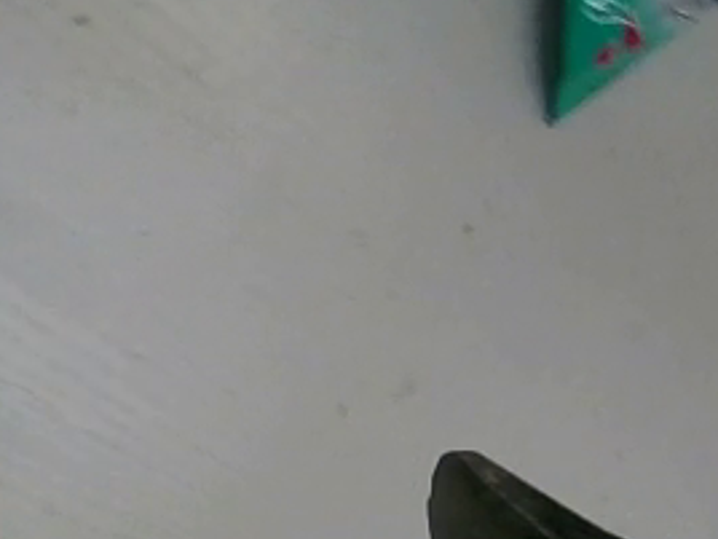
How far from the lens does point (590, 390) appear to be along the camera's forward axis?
32.6cm

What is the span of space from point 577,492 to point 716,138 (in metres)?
0.114

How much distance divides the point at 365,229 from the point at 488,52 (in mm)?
49

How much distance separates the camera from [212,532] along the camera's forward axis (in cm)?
26.5

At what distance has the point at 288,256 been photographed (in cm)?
24.5

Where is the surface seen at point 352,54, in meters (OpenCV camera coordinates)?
(-0.002, -0.046, 0.234)

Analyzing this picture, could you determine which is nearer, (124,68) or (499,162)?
(124,68)

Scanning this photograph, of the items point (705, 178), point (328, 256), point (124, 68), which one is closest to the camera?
point (124, 68)

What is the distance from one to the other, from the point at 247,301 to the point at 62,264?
4.7cm

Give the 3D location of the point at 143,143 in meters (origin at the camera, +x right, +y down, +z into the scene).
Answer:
(-0.044, -0.026, 0.213)

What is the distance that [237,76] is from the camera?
22.0 cm

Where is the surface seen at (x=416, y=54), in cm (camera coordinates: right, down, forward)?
(1.2, -4.7, 24.4)

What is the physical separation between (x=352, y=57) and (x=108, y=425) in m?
0.098

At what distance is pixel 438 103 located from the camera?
9.94 inches

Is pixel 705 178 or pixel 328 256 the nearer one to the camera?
pixel 328 256

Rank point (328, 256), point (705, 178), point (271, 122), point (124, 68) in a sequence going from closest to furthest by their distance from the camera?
point (124, 68), point (271, 122), point (328, 256), point (705, 178)

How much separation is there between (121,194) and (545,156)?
4.49 inches

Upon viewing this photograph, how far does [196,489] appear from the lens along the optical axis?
10.09 inches

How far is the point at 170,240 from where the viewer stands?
22.6cm

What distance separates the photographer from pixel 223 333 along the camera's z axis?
243mm

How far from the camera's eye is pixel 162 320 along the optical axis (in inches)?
9.13

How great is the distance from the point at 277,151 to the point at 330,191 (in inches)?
0.73
